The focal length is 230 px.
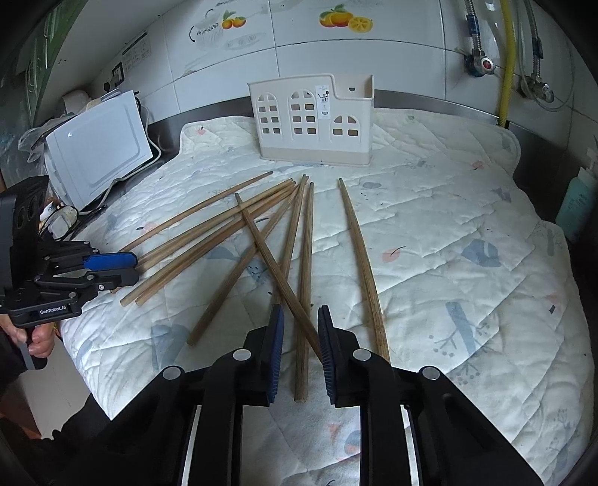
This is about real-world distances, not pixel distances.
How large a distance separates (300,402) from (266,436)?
0.093 feet

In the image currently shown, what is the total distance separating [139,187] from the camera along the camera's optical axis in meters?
0.395

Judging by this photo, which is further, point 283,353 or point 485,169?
point 485,169

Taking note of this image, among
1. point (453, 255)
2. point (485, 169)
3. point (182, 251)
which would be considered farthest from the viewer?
point (485, 169)

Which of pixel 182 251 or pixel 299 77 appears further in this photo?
pixel 299 77

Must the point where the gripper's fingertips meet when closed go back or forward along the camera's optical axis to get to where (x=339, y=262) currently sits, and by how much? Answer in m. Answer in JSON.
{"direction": "forward", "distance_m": 0.054}

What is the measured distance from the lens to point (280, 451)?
0.286 ft

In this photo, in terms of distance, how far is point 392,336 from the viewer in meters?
0.130

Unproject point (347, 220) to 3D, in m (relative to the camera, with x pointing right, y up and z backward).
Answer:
(0.049, 0.033, -0.224)

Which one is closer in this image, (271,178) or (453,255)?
(453,255)

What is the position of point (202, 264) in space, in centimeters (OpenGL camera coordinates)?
(-8.8, -0.9, -19.9)

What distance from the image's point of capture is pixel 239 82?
409mm

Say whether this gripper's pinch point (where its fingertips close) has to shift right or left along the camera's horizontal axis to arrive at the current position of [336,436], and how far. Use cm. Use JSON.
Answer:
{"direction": "right", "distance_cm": 1.9}

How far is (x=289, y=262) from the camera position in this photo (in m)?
0.187

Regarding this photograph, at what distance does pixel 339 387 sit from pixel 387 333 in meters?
0.080

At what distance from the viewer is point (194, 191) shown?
0.317 m

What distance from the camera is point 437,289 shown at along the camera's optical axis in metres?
0.150

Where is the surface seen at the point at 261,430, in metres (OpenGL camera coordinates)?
(-0.020, -0.096, -0.097)

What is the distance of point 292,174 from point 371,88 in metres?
0.180

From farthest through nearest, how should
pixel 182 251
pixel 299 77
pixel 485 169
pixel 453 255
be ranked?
pixel 485 169 > pixel 299 77 > pixel 182 251 > pixel 453 255

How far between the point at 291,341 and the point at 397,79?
1.483 ft

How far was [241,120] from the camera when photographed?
0.442 metres

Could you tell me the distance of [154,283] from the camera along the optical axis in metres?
0.187

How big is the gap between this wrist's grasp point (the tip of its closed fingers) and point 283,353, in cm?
2.7

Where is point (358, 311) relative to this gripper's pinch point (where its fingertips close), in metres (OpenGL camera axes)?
(0.039, -0.002, -0.019)

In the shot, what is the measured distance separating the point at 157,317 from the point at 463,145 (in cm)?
50.4

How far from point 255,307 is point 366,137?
0.277 metres
